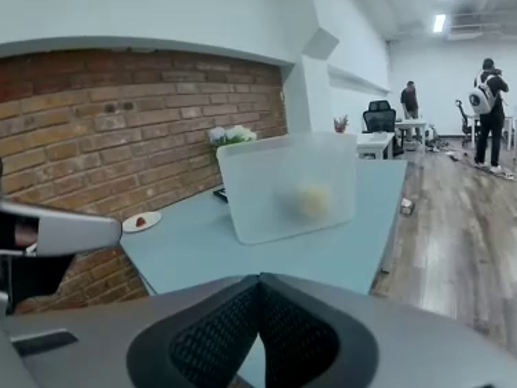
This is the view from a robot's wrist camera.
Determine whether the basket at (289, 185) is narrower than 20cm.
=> no
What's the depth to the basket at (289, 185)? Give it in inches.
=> ~18.6in
